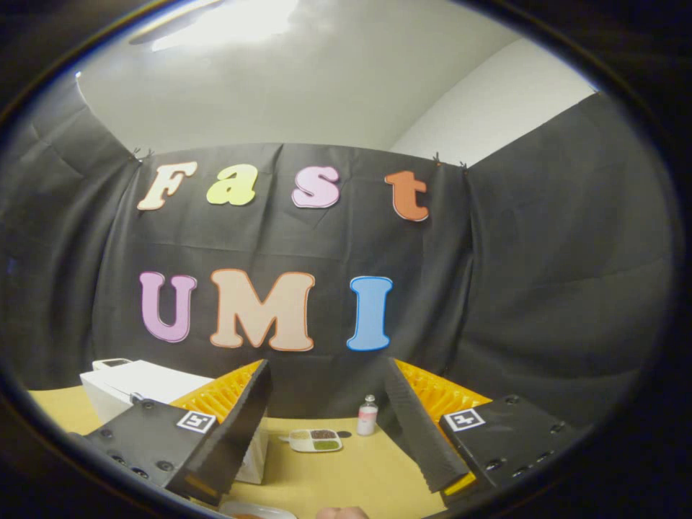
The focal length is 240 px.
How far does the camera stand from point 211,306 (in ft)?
2.266

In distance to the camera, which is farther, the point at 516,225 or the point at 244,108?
the point at 244,108

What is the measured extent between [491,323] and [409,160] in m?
0.890

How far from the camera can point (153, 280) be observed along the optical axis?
0.656 meters

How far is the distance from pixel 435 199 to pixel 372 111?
1310 mm

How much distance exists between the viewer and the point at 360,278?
0.819 m

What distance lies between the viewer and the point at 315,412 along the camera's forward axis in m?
0.676

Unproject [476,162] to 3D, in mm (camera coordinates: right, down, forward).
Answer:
(670, -555, 945)

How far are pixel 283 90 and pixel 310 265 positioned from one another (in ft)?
5.606

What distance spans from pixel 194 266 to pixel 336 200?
0.604 metres

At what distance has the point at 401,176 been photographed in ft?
3.122

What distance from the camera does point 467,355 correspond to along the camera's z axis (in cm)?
79.3

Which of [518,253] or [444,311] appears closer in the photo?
[518,253]

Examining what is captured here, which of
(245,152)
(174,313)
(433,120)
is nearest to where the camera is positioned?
(174,313)

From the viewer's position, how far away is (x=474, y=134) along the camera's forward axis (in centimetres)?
101.9

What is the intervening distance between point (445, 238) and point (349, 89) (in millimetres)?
1544

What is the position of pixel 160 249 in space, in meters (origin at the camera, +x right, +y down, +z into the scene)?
(-0.716, -0.048, 0.688)

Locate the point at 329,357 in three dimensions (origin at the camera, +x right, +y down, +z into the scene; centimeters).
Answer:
(-5.4, 38.7, 73.6)

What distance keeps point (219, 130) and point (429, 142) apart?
1854 millimetres

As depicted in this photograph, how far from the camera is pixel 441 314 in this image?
879 millimetres

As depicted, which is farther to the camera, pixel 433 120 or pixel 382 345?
pixel 433 120

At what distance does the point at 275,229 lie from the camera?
0.793 m

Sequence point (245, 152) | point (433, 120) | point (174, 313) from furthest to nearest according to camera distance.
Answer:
point (433, 120), point (245, 152), point (174, 313)
